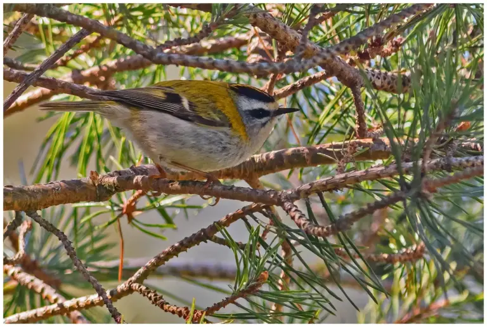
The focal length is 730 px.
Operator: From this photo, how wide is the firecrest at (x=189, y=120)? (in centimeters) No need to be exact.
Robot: about 4 cm
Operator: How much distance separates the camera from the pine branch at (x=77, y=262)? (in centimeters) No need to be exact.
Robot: about 22 cm
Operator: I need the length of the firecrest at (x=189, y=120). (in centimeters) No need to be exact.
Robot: about 10 cm
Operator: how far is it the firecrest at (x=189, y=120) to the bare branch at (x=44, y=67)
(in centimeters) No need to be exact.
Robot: about 8 cm
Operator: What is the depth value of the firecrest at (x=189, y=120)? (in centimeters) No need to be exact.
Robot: about 30 cm
